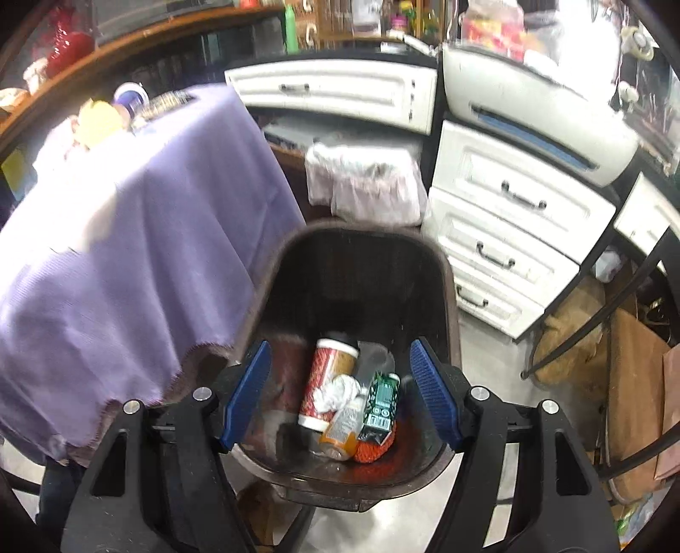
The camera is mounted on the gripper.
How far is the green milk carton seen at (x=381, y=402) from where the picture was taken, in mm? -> The camera is 349 millimetres from the green milk carton seen at (x=381, y=402).
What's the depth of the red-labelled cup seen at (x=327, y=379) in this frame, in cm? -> It's about 41.7 centimetres away.
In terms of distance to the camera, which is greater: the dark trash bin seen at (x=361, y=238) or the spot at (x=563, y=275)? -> That would be the spot at (x=563, y=275).
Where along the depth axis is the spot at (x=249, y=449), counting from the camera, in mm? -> The camera is 177 millimetres from the spot at (x=249, y=449).
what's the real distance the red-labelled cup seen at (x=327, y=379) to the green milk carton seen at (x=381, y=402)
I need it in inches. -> It comes to 4.2 inches.
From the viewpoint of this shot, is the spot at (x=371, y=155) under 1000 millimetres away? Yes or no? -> yes
